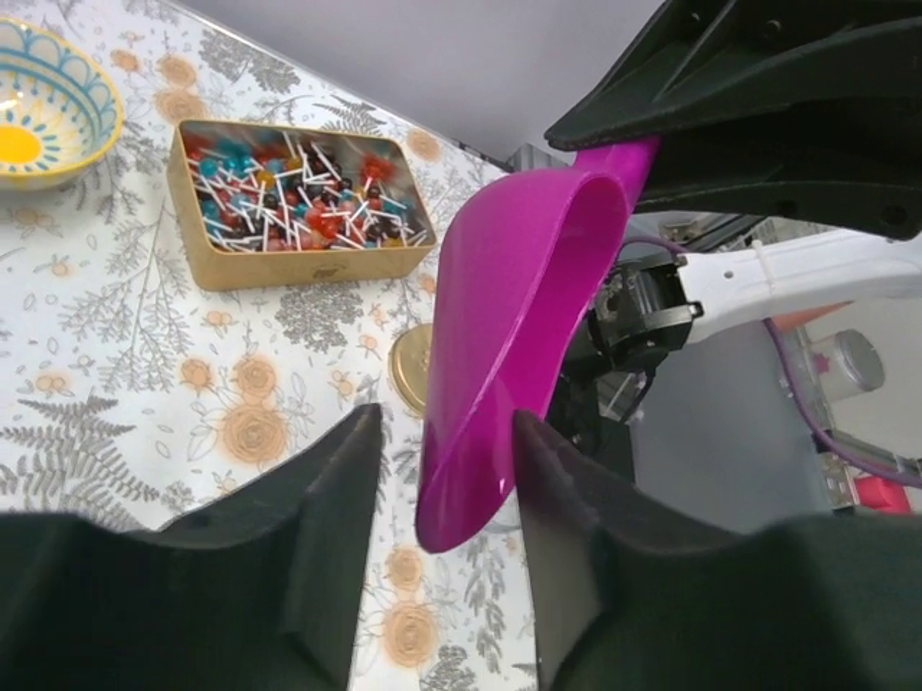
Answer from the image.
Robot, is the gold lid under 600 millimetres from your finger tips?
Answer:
Yes
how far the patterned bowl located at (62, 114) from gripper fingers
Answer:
398 millimetres
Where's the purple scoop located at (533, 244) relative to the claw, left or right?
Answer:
Right
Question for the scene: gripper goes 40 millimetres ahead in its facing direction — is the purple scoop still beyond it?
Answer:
No
